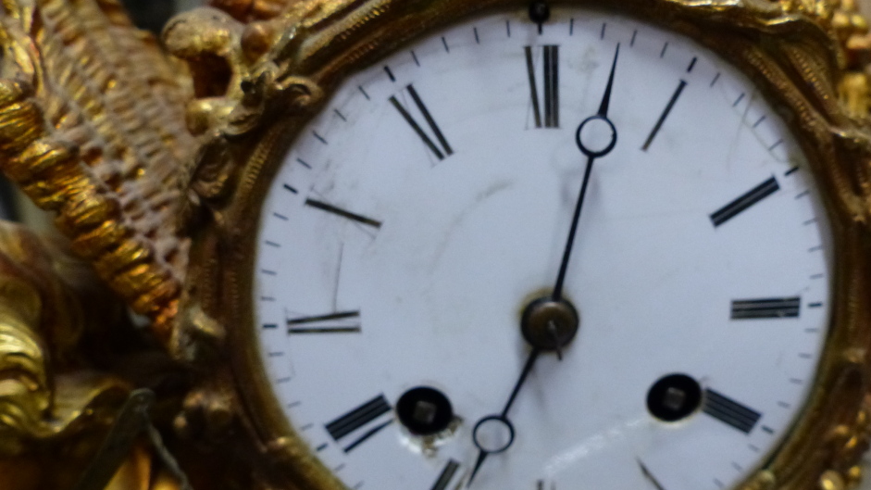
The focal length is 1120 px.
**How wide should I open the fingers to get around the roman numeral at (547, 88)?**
0.004 m.

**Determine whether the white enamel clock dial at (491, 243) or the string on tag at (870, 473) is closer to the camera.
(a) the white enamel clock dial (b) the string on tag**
a

